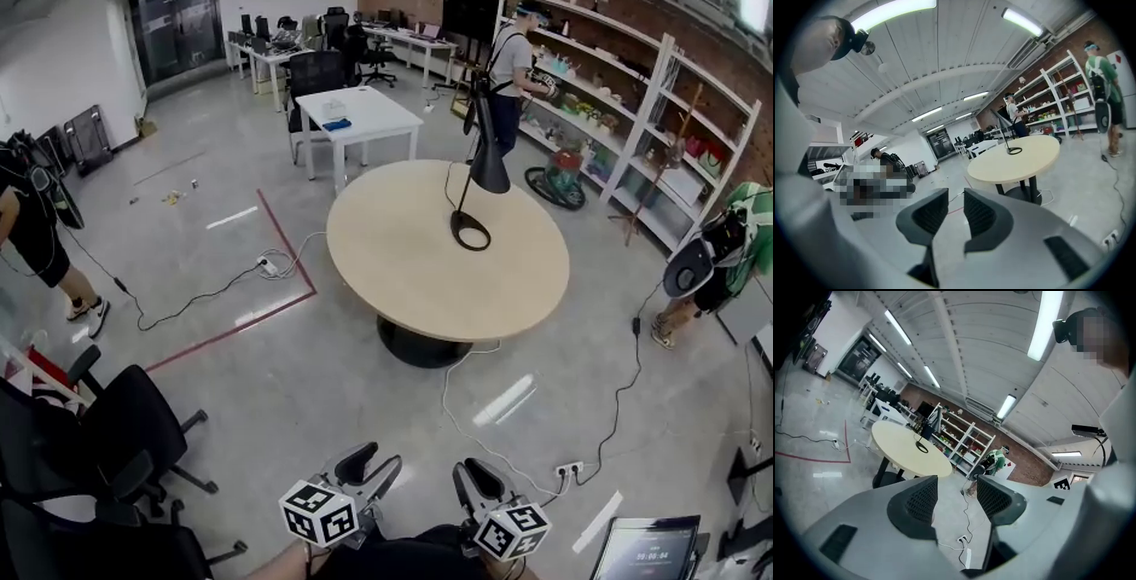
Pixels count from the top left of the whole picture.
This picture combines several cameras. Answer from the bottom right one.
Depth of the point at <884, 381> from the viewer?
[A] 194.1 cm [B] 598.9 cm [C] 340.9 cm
[C]
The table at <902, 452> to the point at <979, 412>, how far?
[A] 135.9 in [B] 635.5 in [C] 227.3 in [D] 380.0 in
[A]
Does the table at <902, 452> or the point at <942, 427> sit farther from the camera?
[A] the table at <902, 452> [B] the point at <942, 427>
[B]
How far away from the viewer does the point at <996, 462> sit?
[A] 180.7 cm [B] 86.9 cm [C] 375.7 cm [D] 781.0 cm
[A]
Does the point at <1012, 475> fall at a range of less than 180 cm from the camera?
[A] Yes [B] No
[B]
